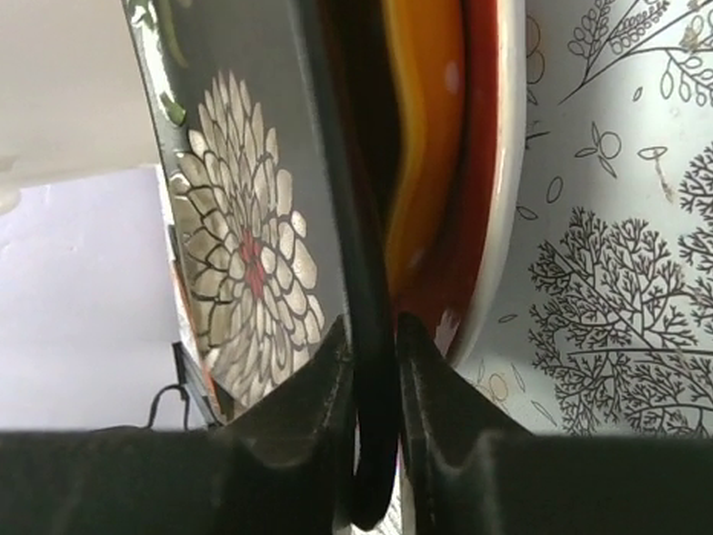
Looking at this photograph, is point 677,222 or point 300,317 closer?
point 677,222

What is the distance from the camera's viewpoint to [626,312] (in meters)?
0.13

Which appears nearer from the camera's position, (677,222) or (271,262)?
(677,222)

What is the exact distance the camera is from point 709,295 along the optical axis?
0.355 feet

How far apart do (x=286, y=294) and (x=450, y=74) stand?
10.1 cm

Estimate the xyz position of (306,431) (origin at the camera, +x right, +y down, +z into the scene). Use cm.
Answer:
(-0.6, 2.1, 7.9)

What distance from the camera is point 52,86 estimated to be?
0.934 feet

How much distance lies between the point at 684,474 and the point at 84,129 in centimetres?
32.6

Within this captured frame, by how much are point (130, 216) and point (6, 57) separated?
2.162 ft

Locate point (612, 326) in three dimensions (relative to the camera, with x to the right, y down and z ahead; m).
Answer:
(0.057, 0.013, 0.131)

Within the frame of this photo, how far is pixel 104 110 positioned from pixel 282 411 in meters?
0.27

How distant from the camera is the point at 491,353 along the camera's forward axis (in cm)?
17.6

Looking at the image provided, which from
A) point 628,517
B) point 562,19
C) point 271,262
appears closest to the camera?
point 628,517

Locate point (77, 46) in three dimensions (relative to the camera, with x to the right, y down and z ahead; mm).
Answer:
(-131, -104, 284)

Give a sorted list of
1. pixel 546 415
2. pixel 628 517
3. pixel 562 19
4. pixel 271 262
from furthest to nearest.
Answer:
pixel 271 262
pixel 546 415
pixel 562 19
pixel 628 517

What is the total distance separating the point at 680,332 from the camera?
4.54 inches

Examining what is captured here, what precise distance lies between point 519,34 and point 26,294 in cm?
91.3

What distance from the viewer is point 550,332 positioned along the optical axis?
0.495 ft

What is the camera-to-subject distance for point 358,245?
10.7cm

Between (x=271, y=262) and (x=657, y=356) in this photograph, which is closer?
(x=657, y=356)

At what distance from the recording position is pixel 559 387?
0.496ft

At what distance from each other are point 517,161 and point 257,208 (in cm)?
12.3

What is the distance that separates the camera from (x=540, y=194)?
14.5 cm
